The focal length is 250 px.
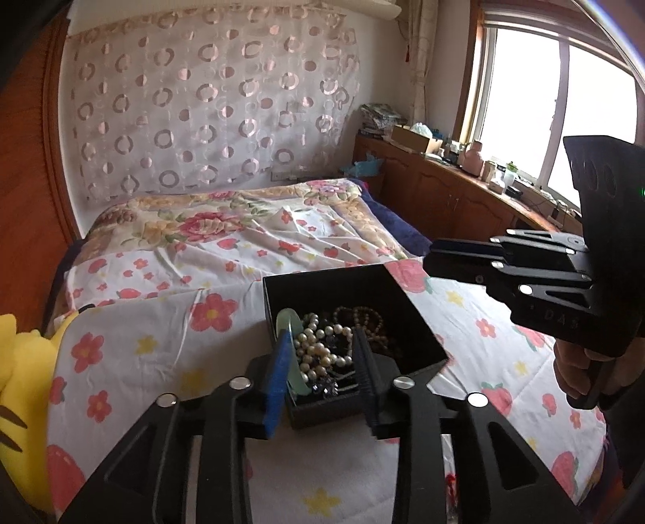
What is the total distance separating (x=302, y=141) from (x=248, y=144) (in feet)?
1.444

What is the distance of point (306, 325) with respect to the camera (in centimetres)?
23.6

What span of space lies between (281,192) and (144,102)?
1283mm

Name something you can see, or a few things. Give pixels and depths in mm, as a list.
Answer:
- black box [407, 319]: 222 mm

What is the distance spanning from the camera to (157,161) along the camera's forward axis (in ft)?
4.536

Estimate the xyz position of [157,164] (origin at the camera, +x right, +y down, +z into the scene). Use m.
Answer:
(-1.212, -0.810, 1.394)

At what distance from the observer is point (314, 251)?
82.6 centimetres

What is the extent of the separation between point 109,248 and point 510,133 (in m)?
2.420

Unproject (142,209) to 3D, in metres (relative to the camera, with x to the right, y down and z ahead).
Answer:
(-0.813, -0.294, 0.877)

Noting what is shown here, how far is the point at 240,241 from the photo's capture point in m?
0.833

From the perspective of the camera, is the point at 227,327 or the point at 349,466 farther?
the point at 227,327

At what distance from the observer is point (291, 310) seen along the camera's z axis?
0.201m

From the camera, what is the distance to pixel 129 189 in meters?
1.379

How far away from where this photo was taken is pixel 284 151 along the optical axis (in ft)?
5.923

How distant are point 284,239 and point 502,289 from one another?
0.794 metres

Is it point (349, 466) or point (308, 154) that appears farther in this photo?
point (308, 154)

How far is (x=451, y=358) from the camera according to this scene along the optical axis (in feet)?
0.789

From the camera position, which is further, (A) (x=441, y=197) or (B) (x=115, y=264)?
(A) (x=441, y=197)
